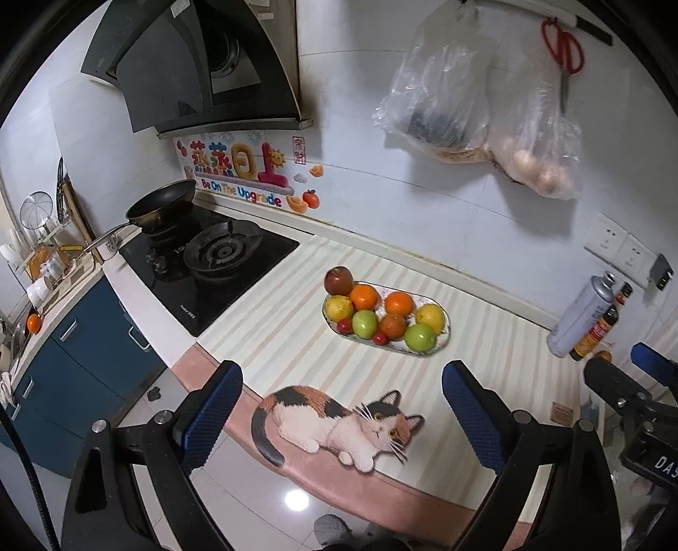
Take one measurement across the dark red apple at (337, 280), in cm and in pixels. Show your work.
Physical span ≈ 6.6 cm
Edge pixels: (323, 280), (354, 281)
Apparent span = √((354 − 323)² + (281 − 280)²) = 31 px
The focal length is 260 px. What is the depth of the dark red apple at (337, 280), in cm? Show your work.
Distance from the camera = focal length × physical span ÷ apparent span = 260 × 6.6 ÷ 31 = 55.4 cm
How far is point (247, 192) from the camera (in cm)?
85.4
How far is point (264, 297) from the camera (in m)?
0.617
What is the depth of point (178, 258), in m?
0.729
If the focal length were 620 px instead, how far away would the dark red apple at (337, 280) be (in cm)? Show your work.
Distance from the camera = focal length × physical span ÷ apparent span = 620 × 6.6 ÷ 31 = 132.0 cm
